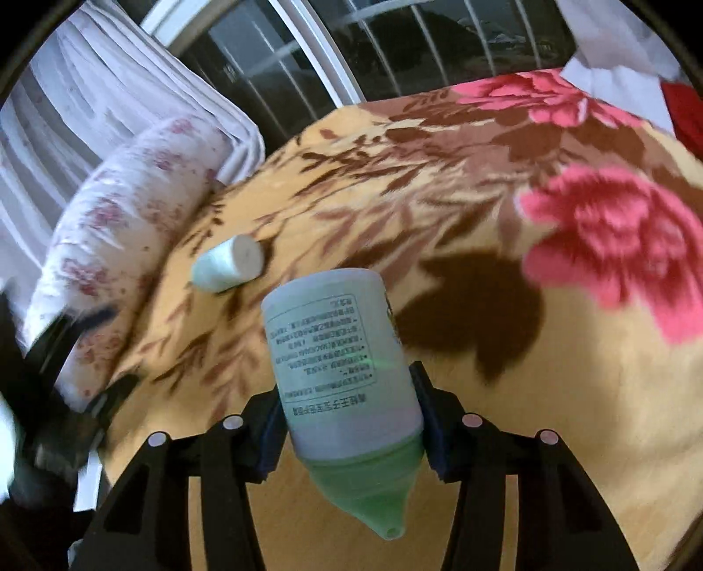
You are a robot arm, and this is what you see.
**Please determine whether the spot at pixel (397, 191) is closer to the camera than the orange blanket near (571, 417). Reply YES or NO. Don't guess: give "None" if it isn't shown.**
NO

